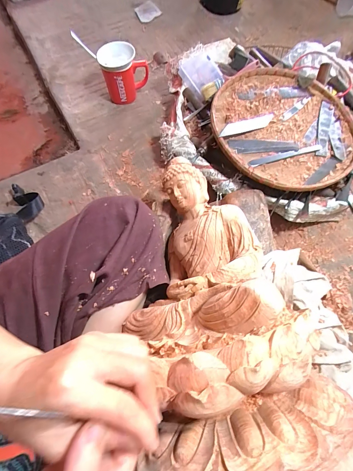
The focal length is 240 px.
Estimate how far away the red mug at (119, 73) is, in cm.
60.1
